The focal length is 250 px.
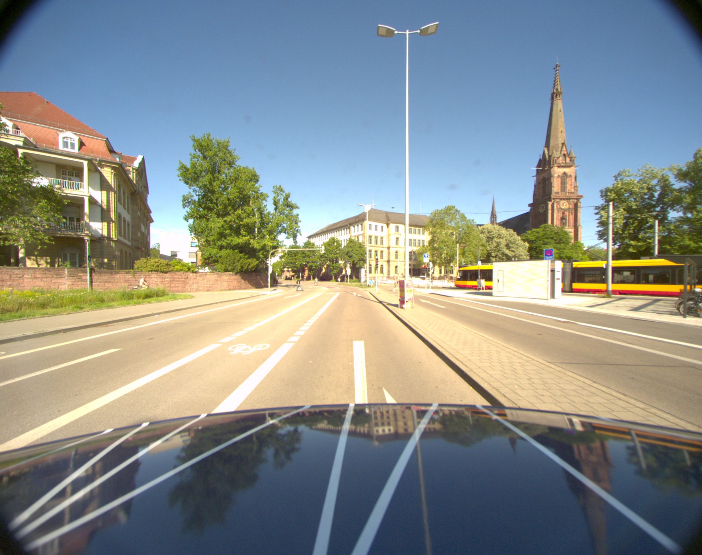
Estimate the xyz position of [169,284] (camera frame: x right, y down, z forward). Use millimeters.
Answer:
(-18046, 384, 24399)

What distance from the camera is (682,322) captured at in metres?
9.44

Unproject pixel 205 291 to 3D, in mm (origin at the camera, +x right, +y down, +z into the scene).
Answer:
(-16342, 1287, 27462)

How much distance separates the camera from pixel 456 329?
7.13 meters

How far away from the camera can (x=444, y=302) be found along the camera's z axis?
53.4 ft

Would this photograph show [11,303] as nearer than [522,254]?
Yes

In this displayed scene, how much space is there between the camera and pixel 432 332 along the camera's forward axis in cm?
681

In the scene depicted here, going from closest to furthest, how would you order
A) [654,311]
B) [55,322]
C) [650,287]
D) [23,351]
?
[23,351] → [55,322] → [654,311] → [650,287]

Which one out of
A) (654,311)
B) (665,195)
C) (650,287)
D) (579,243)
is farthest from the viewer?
(579,243)

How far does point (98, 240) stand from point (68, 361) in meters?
34.3

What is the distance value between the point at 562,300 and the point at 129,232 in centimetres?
5451

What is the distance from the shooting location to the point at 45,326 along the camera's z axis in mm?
8775

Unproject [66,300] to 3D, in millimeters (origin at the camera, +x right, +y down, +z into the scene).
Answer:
(-14205, 979, 12233)

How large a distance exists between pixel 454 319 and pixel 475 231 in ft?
198

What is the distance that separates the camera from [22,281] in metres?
17.9

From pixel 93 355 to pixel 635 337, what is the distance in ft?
47.1

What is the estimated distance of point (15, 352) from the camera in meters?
6.28

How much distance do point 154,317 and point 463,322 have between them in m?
13.5

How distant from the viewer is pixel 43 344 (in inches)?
275

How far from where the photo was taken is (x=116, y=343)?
7.01m

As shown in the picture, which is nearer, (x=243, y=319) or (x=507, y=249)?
(x=243, y=319)

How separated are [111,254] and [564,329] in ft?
139

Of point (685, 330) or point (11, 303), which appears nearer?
point (685, 330)
